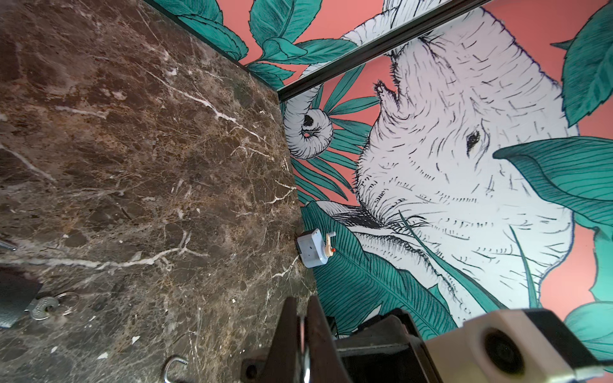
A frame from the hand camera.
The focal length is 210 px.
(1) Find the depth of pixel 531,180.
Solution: Approx. 48.6cm
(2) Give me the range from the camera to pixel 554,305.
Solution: Approx. 47.2cm
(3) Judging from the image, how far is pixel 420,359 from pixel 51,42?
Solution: Approx. 44.7cm
